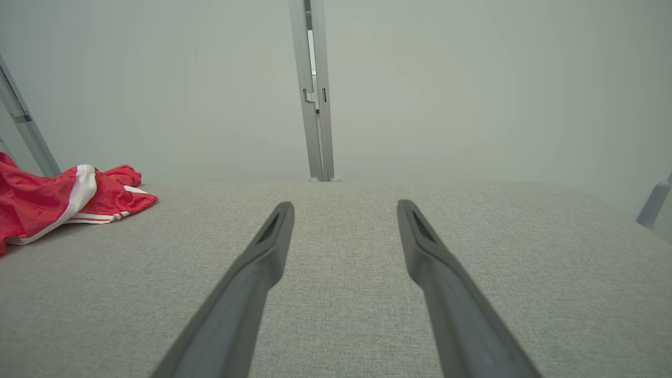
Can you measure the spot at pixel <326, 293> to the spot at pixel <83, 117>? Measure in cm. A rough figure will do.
105 cm
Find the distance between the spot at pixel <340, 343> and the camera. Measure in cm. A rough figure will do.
21 cm
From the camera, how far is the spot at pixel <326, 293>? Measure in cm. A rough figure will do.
25 cm
